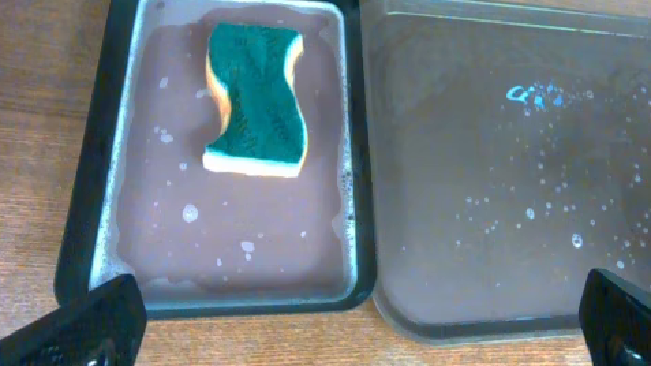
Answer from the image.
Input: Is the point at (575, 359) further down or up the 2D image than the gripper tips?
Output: down
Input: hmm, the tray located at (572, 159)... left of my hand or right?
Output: right
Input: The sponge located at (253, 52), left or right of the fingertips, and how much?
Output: left by 8.5 cm
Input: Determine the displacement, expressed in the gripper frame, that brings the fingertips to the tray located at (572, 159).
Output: right by 18.6 cm, then down by 11.8 cm, then forward by 27.9 cm
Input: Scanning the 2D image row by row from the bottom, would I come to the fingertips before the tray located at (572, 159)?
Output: yes
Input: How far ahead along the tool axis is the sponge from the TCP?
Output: 25.9 cm
